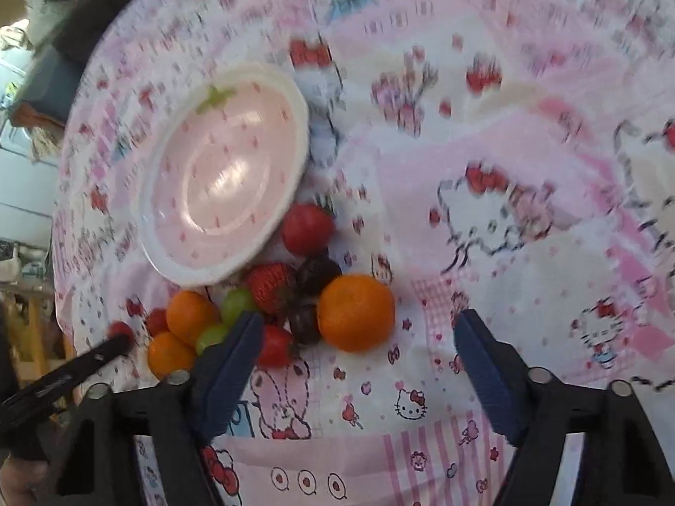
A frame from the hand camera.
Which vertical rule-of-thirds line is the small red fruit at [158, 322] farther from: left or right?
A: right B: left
A
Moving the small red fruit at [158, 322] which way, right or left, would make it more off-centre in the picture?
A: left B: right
A
